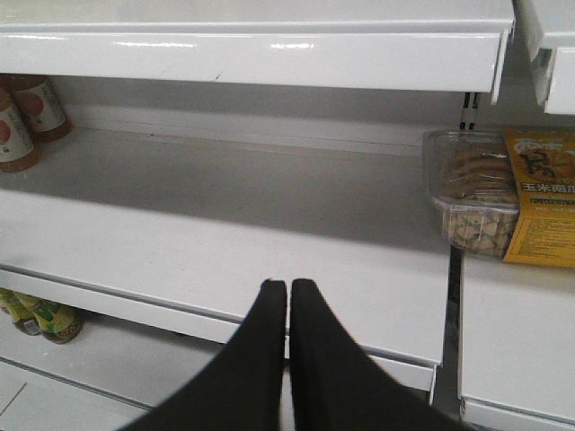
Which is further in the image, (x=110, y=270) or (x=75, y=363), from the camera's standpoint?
(x=75, y=363)

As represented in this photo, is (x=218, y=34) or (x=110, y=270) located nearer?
(x=218, y=34)

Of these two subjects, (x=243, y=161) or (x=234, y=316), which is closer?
(x=234, y=316)

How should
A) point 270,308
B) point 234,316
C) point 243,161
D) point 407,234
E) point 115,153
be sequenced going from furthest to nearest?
point 115,153 → point 243,161 → point 407,234 → point 234,316 → point 270,308

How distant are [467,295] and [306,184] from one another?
274 millimetres

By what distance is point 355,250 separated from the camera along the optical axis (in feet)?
1.733

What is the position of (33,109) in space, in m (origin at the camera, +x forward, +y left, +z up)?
(0.785, 0.459, 0.162)

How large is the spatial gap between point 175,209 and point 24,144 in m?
0.336

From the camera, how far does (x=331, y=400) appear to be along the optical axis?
65 mm

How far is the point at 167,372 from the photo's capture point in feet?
2.482

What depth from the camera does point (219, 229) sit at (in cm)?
58.6

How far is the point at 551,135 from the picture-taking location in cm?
51.9

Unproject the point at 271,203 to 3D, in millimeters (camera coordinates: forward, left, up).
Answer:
(620, 30, -2)

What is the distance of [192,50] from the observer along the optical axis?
0.911 ft

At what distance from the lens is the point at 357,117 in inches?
26.21

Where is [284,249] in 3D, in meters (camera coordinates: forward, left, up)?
(0.544, 0.011, -0.058)

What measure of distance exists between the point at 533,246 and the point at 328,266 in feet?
0.692

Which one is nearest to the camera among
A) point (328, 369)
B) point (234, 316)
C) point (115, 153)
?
point (328, 369)

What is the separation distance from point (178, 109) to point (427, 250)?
1.607 feet

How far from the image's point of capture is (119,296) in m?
0.516

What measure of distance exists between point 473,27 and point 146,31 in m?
0.200

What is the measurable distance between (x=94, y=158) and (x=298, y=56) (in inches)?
24.75

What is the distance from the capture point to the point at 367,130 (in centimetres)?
67.4
